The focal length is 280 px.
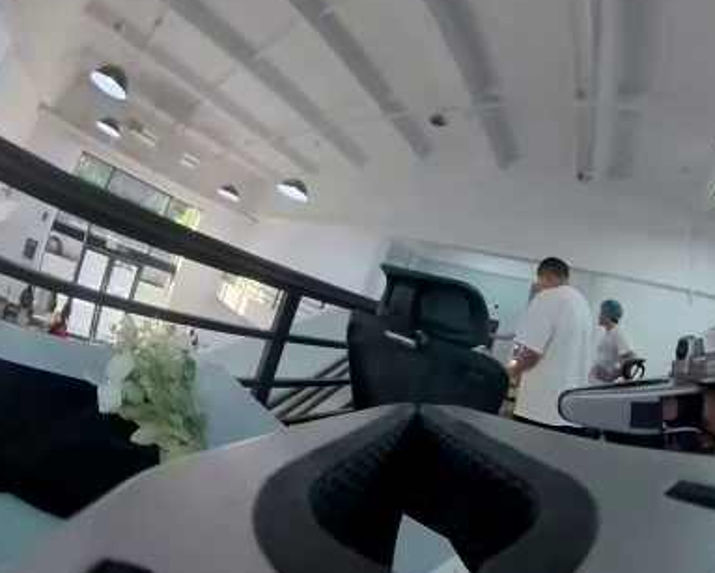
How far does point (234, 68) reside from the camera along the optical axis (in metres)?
3.533

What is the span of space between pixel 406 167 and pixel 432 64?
209.5 cm

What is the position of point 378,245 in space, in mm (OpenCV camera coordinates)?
(327, -674, 4580)

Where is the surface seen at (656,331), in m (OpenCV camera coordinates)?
(3.267, 0.592, 2.071)

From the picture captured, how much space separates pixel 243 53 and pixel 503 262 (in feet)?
15.870

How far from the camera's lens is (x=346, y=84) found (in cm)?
347.6

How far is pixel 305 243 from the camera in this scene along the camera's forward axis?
5516 mm

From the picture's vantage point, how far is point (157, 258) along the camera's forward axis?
18.739ft

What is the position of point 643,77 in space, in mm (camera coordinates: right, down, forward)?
(2426, -1851, 1283)

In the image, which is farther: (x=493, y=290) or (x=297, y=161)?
(x=297, y=161)

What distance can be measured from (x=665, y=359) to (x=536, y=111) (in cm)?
324.9

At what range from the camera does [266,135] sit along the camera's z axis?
499.6cm

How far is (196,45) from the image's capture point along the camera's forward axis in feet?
10.388

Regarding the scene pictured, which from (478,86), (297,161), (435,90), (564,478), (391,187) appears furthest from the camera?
(297,161)

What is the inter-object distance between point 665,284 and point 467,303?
3489 mm

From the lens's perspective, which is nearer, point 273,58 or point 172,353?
point 172,353

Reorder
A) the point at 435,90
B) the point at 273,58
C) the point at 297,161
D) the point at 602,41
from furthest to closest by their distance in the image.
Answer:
the point at 297,161
the point at 273,58
the point at 435,90
the point at 602,41

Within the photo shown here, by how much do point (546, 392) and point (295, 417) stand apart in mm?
1083

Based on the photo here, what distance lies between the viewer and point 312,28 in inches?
98.21

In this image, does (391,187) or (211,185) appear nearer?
(391,187)

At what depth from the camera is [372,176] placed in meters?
5.002

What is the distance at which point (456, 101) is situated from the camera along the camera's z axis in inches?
117.21

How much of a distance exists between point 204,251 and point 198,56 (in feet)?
15.824
